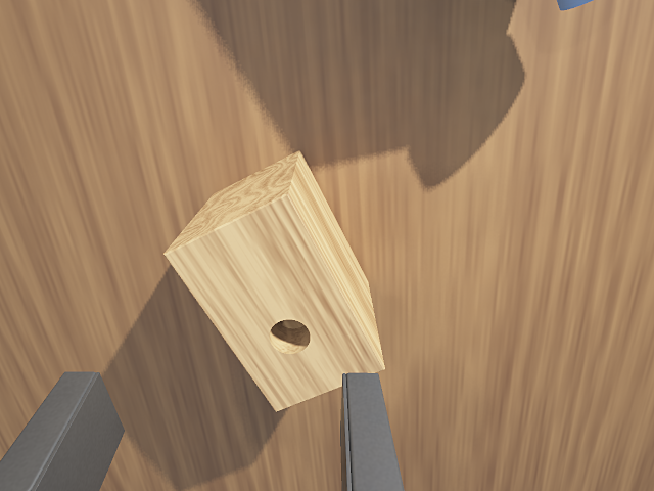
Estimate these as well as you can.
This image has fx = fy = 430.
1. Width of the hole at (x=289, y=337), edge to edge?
Approx. 13 millimeters
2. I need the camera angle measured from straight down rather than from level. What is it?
Approx. 23°
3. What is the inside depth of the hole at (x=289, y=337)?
Approx. 15 millimeters
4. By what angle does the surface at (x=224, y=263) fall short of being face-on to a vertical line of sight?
Approx. 0°
